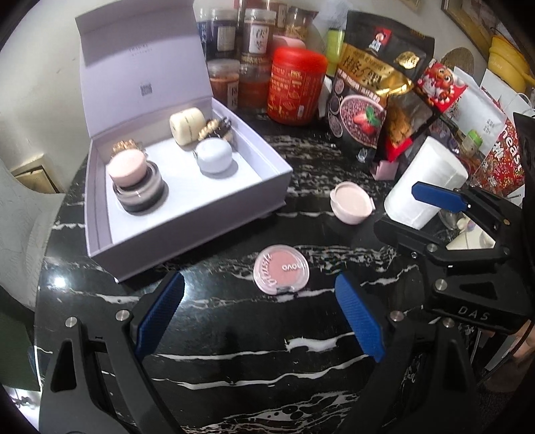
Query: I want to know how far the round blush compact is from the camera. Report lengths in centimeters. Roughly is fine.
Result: roughly 20 cm
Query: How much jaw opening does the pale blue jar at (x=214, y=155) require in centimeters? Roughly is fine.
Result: roughly 5 cm
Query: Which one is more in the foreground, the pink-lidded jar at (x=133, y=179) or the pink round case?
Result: the pink-lidded jar
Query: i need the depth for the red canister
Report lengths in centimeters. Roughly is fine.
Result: roughly 30 cm
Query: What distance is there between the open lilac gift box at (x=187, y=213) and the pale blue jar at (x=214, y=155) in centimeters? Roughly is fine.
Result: roughly 11 cm
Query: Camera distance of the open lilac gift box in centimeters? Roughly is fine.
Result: roughly 17 cm
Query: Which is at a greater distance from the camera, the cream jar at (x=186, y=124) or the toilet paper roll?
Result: the cream jar
